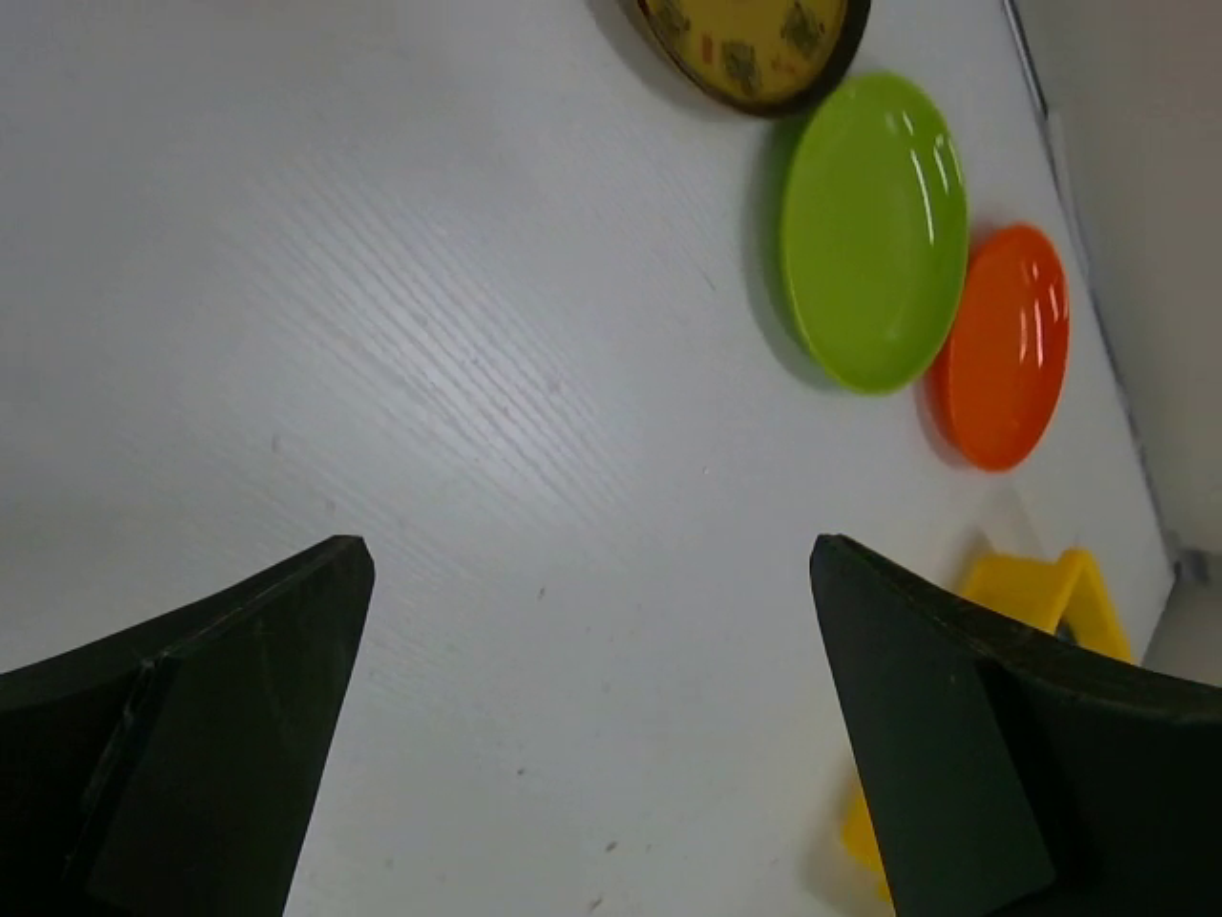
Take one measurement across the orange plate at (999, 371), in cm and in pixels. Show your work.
Real size ~ 14.4 cm
Edge pixels: (968, 456), (1047, 241)
Size in pixels = sqrt((1047 - 968)**2 + (456 - 241)**2) = 229 px
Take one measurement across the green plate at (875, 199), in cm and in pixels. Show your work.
Real size ~ 14.8 cm
Edge pixels: (874, 73), (874, 392)
Size in pixels = 392 - 73 = 319 px
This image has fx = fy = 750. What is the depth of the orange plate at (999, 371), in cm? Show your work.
Depth = focal length * real size / size in pixels = 750 * 14.4 / 229 = 47.2 cm
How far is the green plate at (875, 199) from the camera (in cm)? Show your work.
Depth = focal length * real size / size in pixels = 750 * 14.8 / 319 = 34.8 cm
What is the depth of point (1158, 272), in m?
0.538
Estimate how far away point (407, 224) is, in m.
0.235
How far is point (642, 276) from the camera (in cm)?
29.4
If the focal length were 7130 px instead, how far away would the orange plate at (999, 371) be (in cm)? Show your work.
Depth = focal length * real size / size in pixels = 7130 * 14.4 / 229 = 448.3 cm
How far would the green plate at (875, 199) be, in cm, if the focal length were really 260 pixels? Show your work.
Depth = focal length * real size / size in pixels = 260 * 14.8 / 319 = 12.1 cm
